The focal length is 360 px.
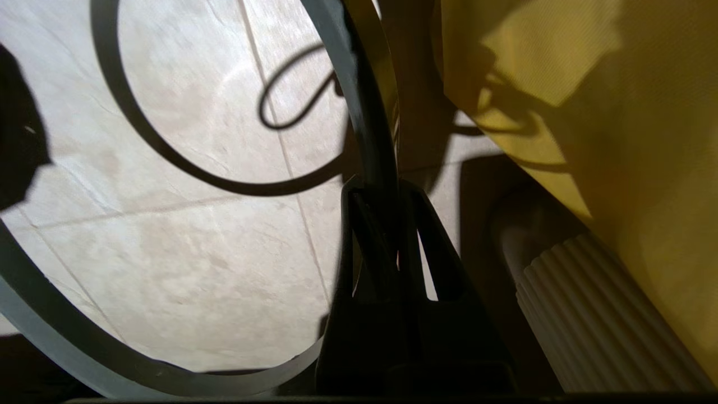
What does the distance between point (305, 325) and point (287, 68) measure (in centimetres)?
34.7

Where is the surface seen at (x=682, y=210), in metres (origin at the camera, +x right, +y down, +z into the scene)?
(0.129, 0.003, 0.142)

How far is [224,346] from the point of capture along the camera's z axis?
0.529 meters

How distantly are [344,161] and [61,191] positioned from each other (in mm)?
304

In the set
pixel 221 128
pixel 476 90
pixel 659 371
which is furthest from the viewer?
pixel 221 128

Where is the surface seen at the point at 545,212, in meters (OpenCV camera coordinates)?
(0.170, 0.009, 0.329)

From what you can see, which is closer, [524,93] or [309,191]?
[524,93]

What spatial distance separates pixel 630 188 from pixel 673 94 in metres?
0.066

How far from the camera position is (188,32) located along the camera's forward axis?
30.5 cm

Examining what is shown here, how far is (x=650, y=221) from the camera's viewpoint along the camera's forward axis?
6.65 inches

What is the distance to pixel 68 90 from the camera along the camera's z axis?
0.327 m

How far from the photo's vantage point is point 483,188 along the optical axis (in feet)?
1.329

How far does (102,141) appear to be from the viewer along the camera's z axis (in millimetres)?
354

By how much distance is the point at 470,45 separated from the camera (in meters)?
0.247

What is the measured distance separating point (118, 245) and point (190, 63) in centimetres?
24.5

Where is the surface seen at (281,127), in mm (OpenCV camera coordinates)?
(-76, -75, 356)

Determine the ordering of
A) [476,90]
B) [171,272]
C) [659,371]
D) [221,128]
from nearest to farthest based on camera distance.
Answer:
[659,371], [476,90], [221,128], [171,272]

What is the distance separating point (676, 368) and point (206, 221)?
0.419 metres

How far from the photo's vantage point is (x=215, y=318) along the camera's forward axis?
19.57 inches

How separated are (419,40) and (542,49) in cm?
15.7

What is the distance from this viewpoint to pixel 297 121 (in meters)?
0.353

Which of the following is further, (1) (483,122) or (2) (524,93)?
(1) (483,122)

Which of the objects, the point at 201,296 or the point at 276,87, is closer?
the point at 276,87
